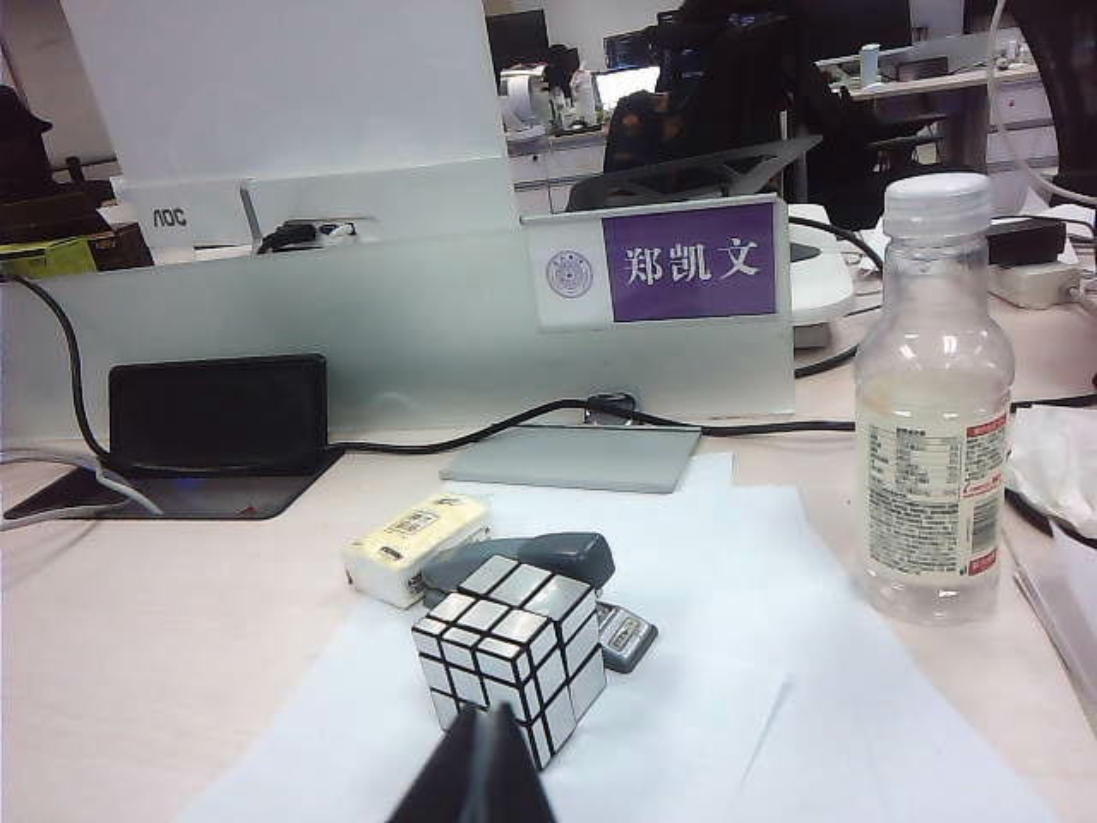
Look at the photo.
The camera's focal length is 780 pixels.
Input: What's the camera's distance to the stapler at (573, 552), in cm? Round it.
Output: Around 37 centimetres.
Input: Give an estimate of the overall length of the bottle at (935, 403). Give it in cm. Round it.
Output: Looks like 21 centimetres.
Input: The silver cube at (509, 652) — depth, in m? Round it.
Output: About 0.31 metres.
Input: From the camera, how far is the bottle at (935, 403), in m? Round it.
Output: Around 0.33 metres.
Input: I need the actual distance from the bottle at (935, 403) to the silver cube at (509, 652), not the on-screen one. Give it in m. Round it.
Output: 0.21 metres
